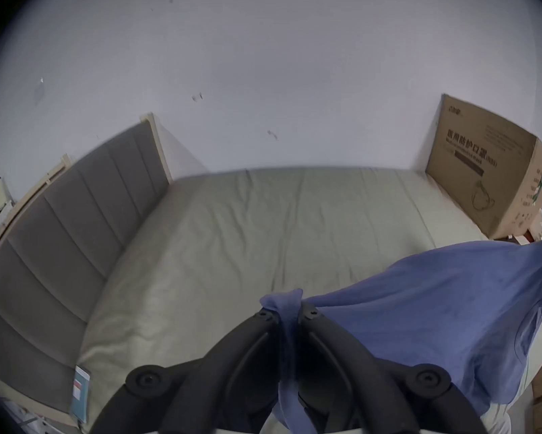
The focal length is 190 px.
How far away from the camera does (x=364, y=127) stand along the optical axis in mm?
807

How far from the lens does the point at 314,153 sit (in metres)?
0.909

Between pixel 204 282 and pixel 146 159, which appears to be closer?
pixel 204 282

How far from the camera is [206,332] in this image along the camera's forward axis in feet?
1.176

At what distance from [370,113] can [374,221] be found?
56.1cm

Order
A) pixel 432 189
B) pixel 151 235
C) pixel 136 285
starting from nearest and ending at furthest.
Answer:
pixel 136 285, pixel 151 235, pixel 432 189

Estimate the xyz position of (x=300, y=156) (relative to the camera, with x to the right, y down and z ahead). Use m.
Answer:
(0.143, -0.305, 0.921)

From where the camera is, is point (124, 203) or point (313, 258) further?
point (124, 203)

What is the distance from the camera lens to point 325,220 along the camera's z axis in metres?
0.607

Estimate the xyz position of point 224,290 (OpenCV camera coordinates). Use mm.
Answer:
(-116, 180, 440)

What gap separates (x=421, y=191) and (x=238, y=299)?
0.905 m

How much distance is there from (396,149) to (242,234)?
0.918 metres

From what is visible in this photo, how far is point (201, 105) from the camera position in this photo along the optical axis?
76.5 cm

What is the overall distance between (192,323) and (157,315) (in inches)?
4.26

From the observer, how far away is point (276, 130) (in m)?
0.846

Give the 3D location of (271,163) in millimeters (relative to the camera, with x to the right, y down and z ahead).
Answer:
(1, -271, 949)

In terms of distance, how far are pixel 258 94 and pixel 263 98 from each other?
1.20 inches

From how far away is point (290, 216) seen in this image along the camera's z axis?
0.637 meters

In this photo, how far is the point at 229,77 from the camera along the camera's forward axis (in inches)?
27.12

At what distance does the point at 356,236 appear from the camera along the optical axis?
0.541 m

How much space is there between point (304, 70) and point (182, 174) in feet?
2.633

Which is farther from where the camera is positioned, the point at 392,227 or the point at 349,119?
the point at 349,119

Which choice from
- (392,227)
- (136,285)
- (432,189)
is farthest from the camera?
(432,189)
